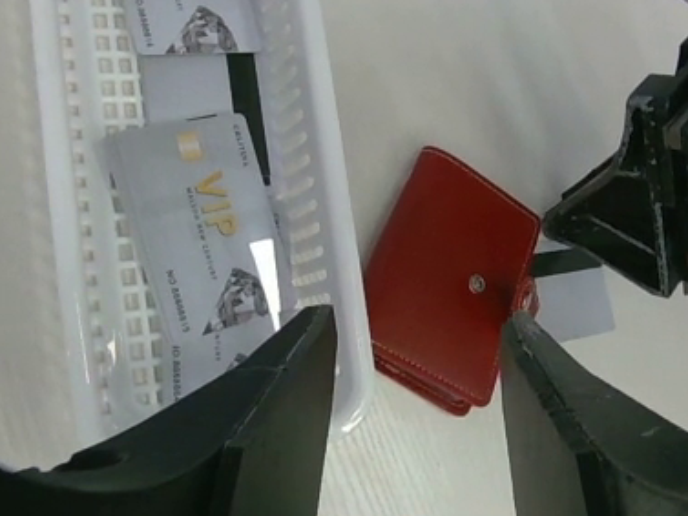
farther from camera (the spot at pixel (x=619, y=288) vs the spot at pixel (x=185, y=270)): the spot at pixel (x=619, y=288)
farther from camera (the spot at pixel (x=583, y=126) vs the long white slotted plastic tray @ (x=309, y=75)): the spot at pixel (x=583, y=126)
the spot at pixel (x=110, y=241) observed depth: 0.280 meters
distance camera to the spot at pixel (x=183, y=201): 0.290 meters
